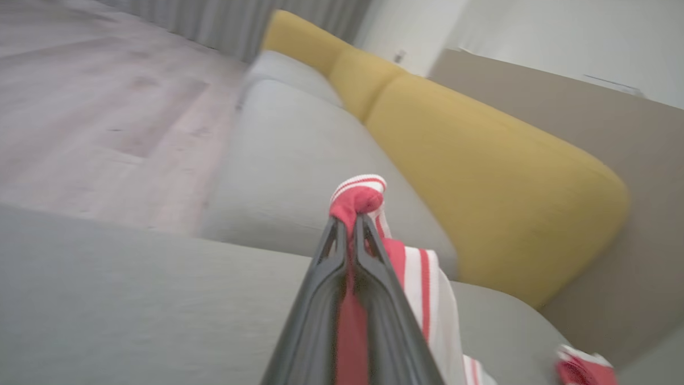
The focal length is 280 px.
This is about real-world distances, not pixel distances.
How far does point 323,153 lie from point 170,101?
1.173 m

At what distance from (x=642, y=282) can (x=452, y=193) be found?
0.491 metres

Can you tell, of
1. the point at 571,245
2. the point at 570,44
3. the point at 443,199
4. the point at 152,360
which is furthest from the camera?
the point at 570,44

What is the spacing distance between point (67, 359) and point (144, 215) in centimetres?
71.1

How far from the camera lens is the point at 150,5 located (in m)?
2.687

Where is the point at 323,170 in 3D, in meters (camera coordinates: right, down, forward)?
(-0.041, -0.051, 0.636)

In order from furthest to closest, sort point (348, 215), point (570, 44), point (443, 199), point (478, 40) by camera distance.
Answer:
point (478, 40) → point (570, 44) → point (443, 199) → point (348, 215)

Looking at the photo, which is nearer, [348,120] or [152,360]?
[152,360]

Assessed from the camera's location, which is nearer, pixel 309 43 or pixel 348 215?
pixel 348 215

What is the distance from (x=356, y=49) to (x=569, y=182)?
6.637ft

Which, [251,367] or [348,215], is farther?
[251,367]

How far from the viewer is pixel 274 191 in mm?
506

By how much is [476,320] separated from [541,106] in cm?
91.2

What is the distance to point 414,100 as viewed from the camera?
116.6 centimetres

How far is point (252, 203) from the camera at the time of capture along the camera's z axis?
476mm

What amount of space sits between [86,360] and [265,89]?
1.096m

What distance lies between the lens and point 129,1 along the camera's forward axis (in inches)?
103.59

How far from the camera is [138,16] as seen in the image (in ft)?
8.869

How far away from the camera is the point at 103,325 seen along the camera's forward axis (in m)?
0.190

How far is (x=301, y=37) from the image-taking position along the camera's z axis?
7.605ft

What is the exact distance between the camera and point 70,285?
0.205 m

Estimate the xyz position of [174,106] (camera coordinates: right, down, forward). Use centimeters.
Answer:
(-85.3, -44.2, 142.5)

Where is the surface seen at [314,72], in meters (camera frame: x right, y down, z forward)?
(-0.217, -0.961, 2.238)
